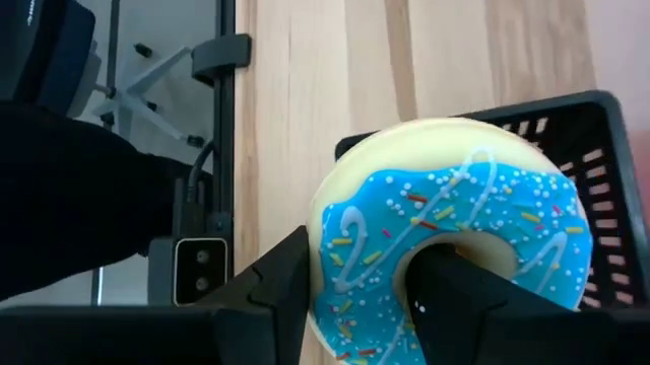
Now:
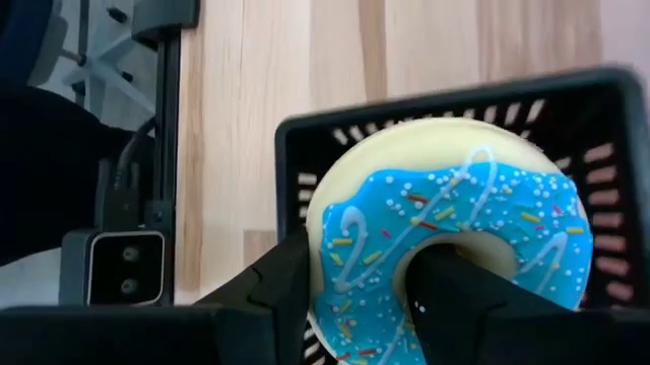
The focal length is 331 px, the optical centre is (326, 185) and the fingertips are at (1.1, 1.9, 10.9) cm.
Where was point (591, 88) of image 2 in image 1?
[581, 105]
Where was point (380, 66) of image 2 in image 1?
[410, 94]
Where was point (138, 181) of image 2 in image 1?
[203, 197]
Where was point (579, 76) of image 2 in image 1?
[573, 97]
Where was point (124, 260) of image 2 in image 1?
[198, 261]
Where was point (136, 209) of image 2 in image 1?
[202, 220]
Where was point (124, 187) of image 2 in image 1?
[194, 201]
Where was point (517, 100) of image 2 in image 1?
[526, 119]
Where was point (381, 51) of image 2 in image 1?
[410, 82]
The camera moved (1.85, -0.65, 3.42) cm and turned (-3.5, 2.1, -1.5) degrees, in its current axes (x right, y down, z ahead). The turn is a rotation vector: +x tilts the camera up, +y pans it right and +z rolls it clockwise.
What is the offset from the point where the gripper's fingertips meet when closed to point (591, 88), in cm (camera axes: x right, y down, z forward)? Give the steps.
Same point in image 1: (581, 105)
Lens distortion: small
Without the rotation = (581, 105) rotated by (3.5, -2.1, 1.5) degrees = (568, 92)
Disparity in x = 568 - 591 = -23 px
Pixels from centre = 568 - 326 = 242 px
Depth = (focal length × move right - pixels from centre × move ahead) / disparity = (331 × 1.85 - 242 × 3.42) / (-23) = (612.35 - 827.64) / (-23) = -215.29 / (-23) = 9.4 cm
Right of the camera = (x - centre x) × depth / focal length = (591 - 326) × 9.4 / 331 = 7.5 cm
Down from the camera = (y - centre y) × depth / focal length = (88 - 185) × 9.4 / 331 = -2.8 cm
From the fingertips = (right, down, depth) - fingertips = (7.5, -2.8, 9.4) - (1.1, 1.9, 10.9) = (6.4, -4.7, -1.5) cm
Between the fingers? no
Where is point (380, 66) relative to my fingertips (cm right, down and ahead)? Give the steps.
Same point in image 1: (410, 94)
Lens distortion: small
Without the rotation = (410, 94) rotated by (3.5, -2.1, 1.5) degrees = (401, 75)
Disparity in x = 401 - 380 = 21 px
Pixels from centre = 401 - 326 = 75 px
Depth = (focal length × move right - pixels from centre × move ahead) / disparity = (331 × 1.85 - 75 × 3.42) / 21 = (612.35 - 256.5) / 21 = 355.85 / 21 = 16.9 cm
Right of the camera = (x - centre x) × depth / focal length = (380 - 326) × 16.9 / 331 = 2.8 cm
Down from the camera = (y - centre y) × depth / focal length = (66 - 185) × 16.9 / 331 = -6.1 cm
From the fingertips = (right, down, depth) - fingertips = (2.8, -6.1, 16.9) - (1.1, 1.9, 10.9) = (1.7, -8.0, 6.0) cm
Between the fingers? no
